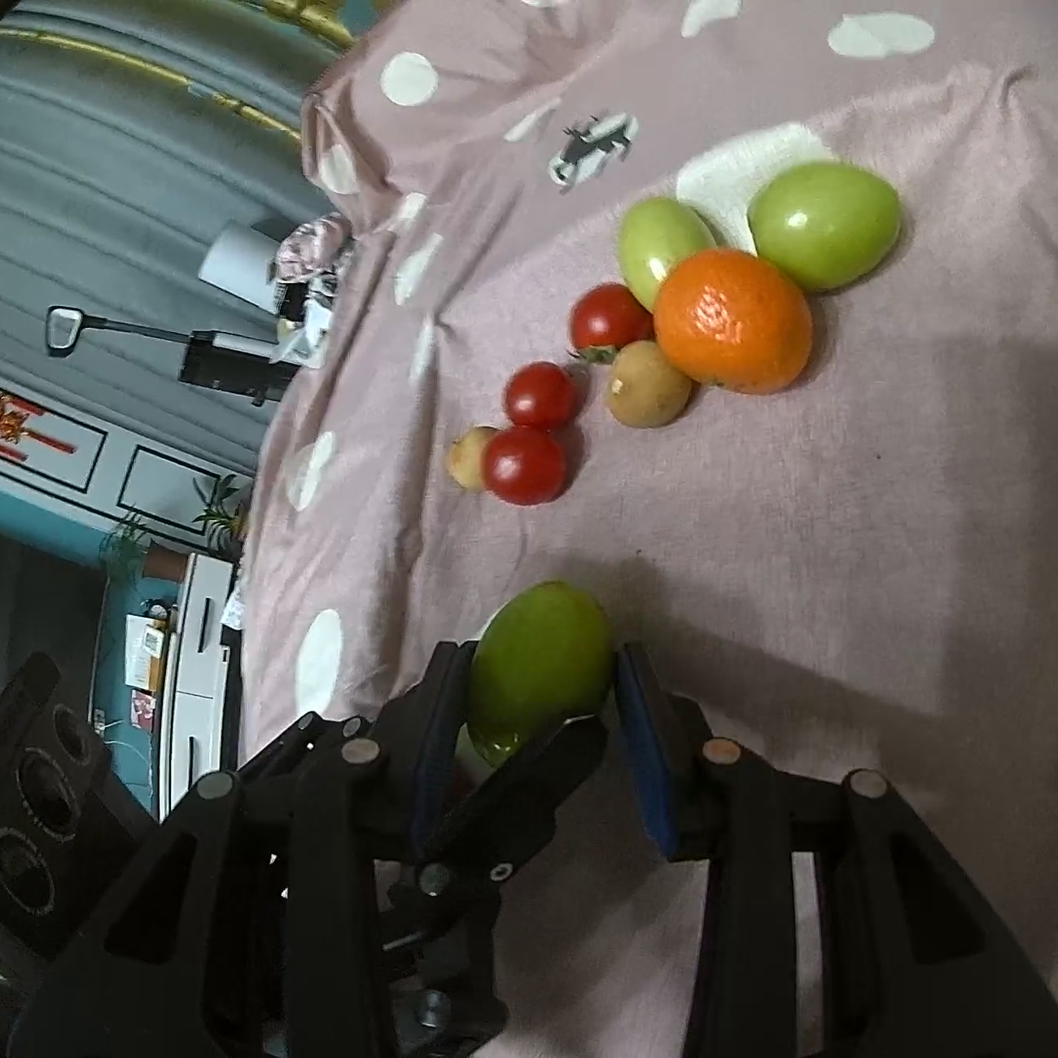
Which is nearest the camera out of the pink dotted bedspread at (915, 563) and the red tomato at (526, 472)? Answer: pink dotted bedspread
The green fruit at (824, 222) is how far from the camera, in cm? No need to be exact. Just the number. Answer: 10
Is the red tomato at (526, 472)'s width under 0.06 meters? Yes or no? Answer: Yes.
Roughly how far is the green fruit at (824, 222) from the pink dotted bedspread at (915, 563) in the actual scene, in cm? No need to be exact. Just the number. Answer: 9
